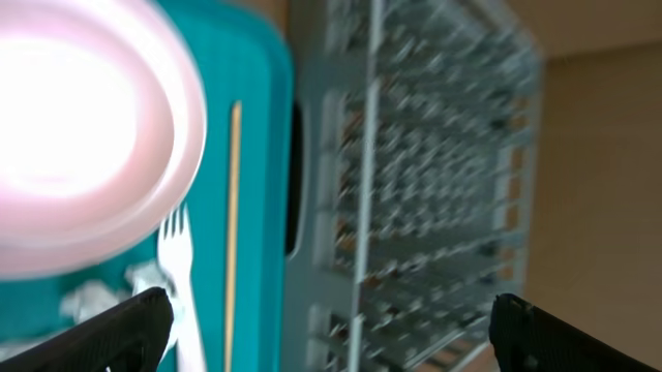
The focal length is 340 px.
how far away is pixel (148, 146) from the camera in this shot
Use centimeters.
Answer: 22.9
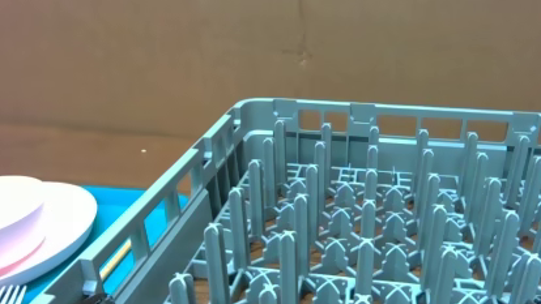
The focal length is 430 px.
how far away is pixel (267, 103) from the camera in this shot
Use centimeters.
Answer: 52.7
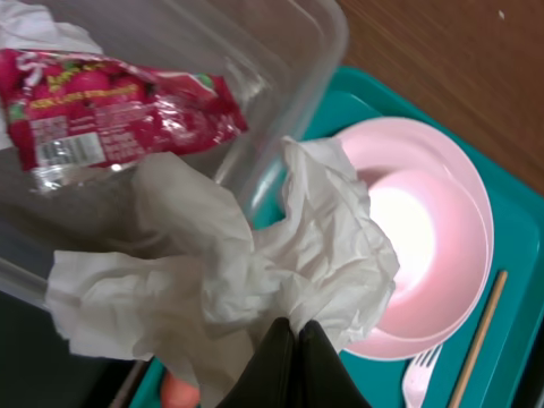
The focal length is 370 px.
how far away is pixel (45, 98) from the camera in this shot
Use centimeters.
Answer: 19.4
